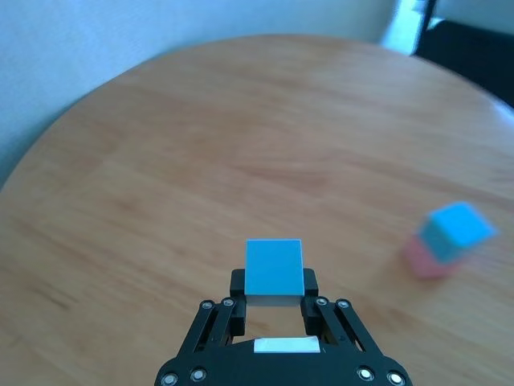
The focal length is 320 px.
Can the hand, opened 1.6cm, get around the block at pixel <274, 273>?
no
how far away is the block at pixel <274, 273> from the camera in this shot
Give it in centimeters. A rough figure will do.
16
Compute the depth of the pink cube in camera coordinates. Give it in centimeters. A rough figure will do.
25
